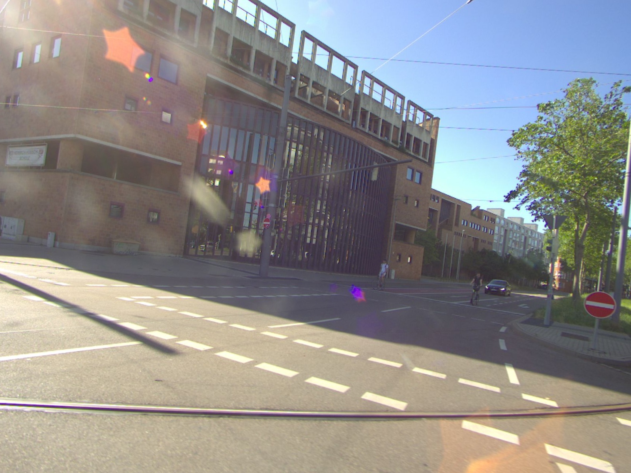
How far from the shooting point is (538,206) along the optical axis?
3403 centimetres

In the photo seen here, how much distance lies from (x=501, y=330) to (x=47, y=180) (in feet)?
84.5

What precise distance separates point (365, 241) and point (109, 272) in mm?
25833

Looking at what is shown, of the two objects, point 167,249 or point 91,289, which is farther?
point 167,249

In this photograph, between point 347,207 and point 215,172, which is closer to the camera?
point 215,172

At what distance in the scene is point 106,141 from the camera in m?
23.4

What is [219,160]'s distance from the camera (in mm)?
28658

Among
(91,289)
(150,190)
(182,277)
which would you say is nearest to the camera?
(91,289)

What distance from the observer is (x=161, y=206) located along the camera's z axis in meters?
26.0

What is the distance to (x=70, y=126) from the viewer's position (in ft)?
73.9

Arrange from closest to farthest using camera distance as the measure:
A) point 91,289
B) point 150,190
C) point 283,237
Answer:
point 91,289 → point 150,190 → point 283,237

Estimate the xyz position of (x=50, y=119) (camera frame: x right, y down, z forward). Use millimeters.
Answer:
(-16681, -7114, 23779)

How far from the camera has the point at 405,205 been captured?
46.3 m

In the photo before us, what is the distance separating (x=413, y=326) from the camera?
416 inches

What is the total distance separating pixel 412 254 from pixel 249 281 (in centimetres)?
3192

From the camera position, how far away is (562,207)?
30.5m

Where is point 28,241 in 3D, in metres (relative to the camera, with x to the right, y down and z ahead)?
(-18.25, 0.30, 23.80)

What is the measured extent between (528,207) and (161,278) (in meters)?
34.2

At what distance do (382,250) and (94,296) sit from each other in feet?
125

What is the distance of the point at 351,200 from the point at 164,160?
1630cm

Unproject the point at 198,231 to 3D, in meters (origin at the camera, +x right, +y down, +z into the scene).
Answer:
(-8.58, -0.34, 28.05)

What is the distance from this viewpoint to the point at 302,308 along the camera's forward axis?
11503 mm
